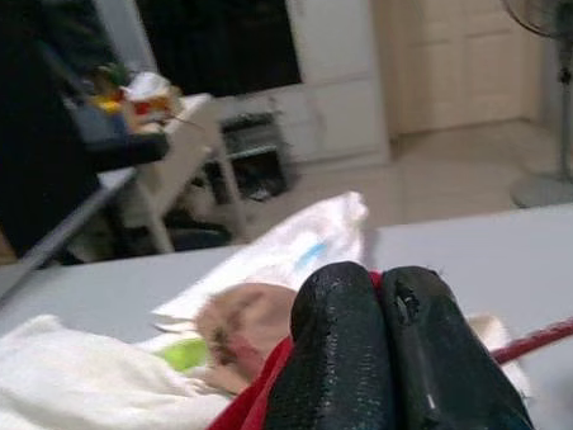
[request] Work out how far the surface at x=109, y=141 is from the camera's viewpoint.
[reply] 105.1 cm
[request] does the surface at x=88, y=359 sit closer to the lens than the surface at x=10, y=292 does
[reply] yep
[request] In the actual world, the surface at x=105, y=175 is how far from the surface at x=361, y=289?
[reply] 100.5 cm
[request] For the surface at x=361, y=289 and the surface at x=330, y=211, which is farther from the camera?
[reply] the surface at x=330, y=211
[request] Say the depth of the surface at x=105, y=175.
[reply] 101.9 cm
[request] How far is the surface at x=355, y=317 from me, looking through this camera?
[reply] 7.3 cm
